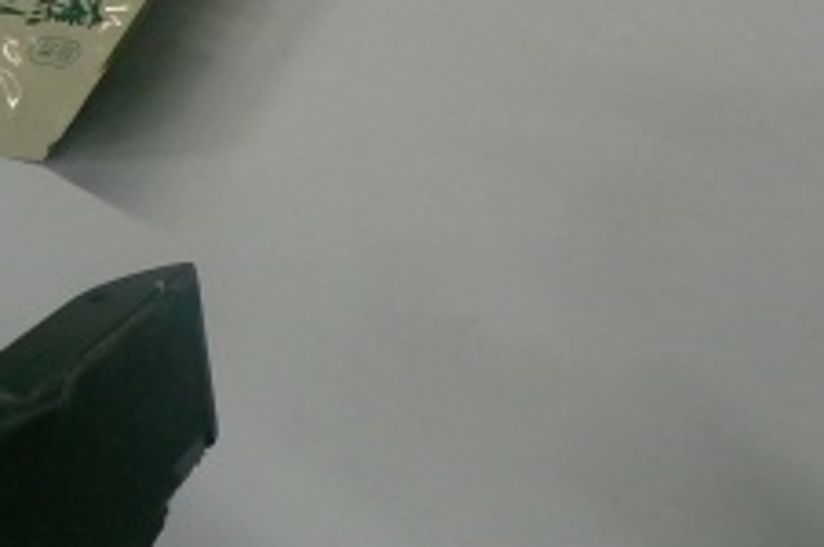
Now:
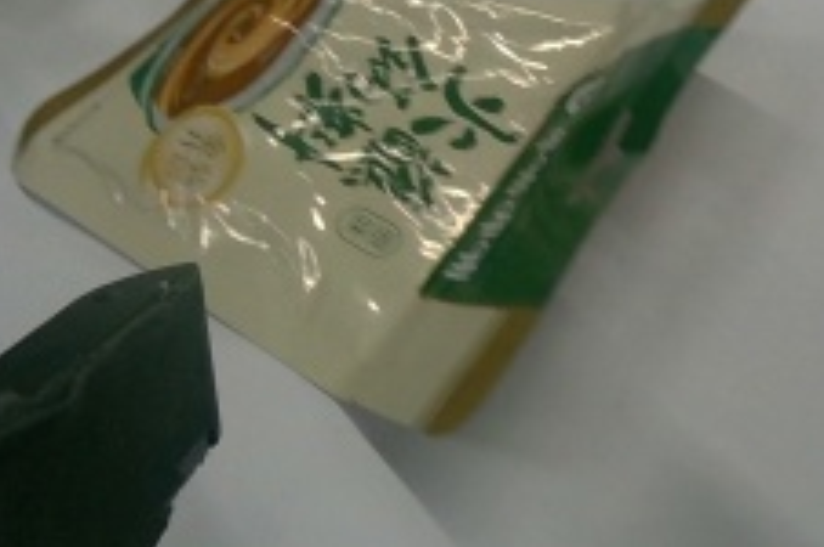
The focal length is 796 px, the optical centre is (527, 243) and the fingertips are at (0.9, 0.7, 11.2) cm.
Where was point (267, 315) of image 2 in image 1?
out of view
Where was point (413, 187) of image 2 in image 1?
[86, 12]
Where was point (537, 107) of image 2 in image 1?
out of view
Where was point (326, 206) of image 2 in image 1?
[17, 43]
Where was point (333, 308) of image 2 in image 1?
[34, 110]
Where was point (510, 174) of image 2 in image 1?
out of view
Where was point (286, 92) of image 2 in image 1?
out of view
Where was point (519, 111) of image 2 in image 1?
out of view
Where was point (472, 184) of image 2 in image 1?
out of view
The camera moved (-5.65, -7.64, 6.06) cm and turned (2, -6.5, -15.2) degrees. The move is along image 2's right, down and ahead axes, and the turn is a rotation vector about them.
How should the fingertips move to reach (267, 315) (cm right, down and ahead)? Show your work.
Match in image 1: out of view, so can't triangulate
Estimated depth ≈ 18.1 cm
Right of the camera = (x - centre x) * depth / focal length = (267 - 527) * 18.1 / 796 = -5.9 cm
Down from the camera = (y - centre y) * depth / focal length = (315 - 243) * 18.1 / 796 = 1.6 cm
Offset = (right, down, depth) - fingertips = (-5.9, 1.6, 18.1) - (0.9, 0.7, 11.2) = (-6.8, 0.9, 6.9) cm
Would closing now pinch that exact spot? no
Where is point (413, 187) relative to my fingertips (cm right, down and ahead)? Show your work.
Match in image 1: (86, 12)
Lens distortion: small
With the camera's turn undone = (86, 12) rotated by (-2, 6.5, 15.2) degrees = (267, -37)
Shift in y = -37 - 187 = -224 px
Pixels from centre = -37 - 243 = -280 px
Depth = (focal length * move down - pixels from centre * move ahead) / shift = (796 * (-7.64) - (-280) * 6.06) / (-224) = (-6081.44 - (-1696.8)) / (-224) = -4384.64 / (-224) = 19.6 cm
Right of the camera = (x - centre x) * depth / focal length = (413 - 527) * 19.6 / 796 = -2.8 cm
Down from the camera = (y - centre y) * depth / focal length = (187 - 243) * 19.6 / 796 = -1.4 cm
Offset = (right, down, depth) - fingertips = (-2.8, -1.4, 19.6) - (0.9, 0.7, 11.2) = (-3.7, -2.1, 8.4) cm
Would closing now pinch that exact spot? no
